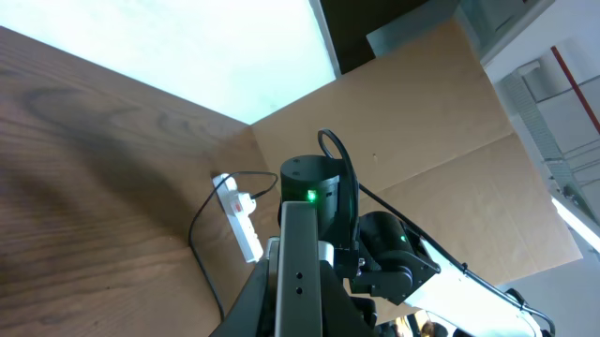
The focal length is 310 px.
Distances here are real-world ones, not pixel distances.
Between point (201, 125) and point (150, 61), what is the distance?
233 mm

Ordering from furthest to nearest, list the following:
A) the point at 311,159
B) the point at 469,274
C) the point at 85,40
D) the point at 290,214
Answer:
the point at 85,40 > the point at 469,274 > the point at 311,159 > the point at 290,214

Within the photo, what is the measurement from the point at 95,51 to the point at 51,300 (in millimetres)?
374

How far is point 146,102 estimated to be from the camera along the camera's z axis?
23.44 inches

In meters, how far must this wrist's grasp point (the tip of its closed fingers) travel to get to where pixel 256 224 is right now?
0.753

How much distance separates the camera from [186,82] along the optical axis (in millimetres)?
688

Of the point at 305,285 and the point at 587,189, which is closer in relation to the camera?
the point at 305,285

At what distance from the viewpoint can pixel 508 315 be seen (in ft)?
1.078

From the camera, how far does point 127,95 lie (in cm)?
54.3

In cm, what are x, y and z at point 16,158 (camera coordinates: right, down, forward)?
(-30.3, -1.1, 31.9)

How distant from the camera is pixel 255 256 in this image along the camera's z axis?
0.684 metres

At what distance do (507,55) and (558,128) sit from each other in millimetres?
967

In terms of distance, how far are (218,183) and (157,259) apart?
278 millimetres

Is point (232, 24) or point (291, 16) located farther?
point (291, 16)

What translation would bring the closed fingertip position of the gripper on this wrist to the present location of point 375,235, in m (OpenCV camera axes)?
(0.073, 0.032, 0.206)

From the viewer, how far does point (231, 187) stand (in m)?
0.704

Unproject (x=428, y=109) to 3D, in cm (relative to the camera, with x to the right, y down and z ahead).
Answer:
(40.7, -19.0, 97.7)

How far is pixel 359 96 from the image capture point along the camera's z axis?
3.402 ft

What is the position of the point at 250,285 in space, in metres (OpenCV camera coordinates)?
(-0.013, 0.029, 0.074)

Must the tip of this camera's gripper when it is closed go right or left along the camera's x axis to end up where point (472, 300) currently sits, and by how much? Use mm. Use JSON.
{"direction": "right", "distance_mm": 181}

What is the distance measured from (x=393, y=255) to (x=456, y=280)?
90 millimetres

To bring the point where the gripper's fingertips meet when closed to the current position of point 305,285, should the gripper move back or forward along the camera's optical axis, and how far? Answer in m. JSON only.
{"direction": "back", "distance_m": 0.026}

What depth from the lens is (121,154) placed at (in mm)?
466

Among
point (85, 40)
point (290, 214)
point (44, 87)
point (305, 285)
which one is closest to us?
point (305, 285)

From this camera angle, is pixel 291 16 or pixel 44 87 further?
pixel 291 16

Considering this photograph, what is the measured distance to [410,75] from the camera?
0.994 meters

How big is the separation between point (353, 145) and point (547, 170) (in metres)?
2.986
